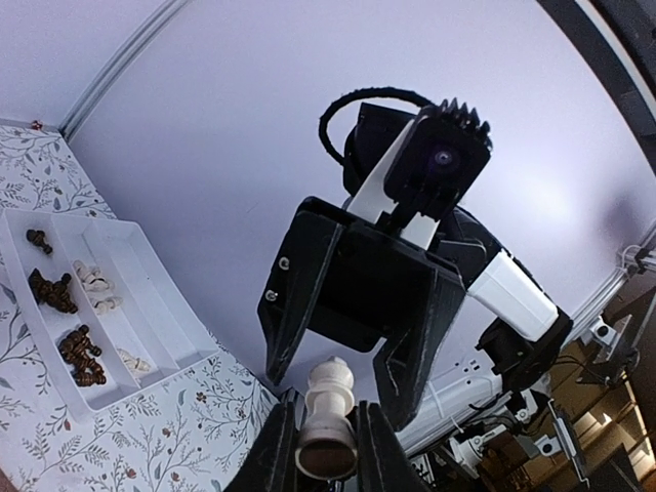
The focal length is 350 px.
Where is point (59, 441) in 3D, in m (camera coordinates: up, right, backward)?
(-0.184, -0.244, -0.220)

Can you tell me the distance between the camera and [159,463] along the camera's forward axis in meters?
0.30

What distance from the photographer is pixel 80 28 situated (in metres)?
0.42

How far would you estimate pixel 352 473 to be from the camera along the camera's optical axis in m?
0.06

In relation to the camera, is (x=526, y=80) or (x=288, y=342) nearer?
(x=288, y=342)

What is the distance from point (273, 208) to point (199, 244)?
0.513 ft

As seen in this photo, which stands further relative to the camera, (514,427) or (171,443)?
(514,427)

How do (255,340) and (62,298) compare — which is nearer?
(62,298)

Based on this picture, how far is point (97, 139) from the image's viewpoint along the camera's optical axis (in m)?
0.61

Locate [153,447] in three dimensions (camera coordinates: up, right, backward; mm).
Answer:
(-228, -190, -309)

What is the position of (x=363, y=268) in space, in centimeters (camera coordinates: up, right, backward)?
(-1.4, 2.0, -18.1)

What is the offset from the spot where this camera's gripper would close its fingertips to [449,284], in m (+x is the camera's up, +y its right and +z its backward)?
(0.030, 0.062, -0.074)

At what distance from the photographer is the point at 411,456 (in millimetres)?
657

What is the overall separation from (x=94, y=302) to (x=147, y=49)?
521 mm

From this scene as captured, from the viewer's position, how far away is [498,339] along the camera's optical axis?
41.7 cm

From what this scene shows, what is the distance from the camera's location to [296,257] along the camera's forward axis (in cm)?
15.7

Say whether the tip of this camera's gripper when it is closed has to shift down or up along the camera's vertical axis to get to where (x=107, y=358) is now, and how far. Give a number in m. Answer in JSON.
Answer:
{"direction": "down", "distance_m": 0.083}

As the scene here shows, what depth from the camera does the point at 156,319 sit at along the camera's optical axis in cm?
47.4

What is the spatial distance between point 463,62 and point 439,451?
120.0cm

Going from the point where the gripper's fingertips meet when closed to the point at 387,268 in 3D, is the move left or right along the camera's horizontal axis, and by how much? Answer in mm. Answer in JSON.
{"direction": "right", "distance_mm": 32}

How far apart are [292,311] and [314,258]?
2.8 cm

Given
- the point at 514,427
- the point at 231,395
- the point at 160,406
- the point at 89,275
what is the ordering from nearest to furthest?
the point at 160,406
the point at 89,275
the point at 231,395
the point at 514,427

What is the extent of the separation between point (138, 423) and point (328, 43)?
2.119ft

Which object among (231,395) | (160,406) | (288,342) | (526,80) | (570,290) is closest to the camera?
(288,342)

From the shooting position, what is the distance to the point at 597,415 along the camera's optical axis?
8.203 feet

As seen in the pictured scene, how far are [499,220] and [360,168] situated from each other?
434mm

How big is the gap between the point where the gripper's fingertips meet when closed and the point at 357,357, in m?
0.58
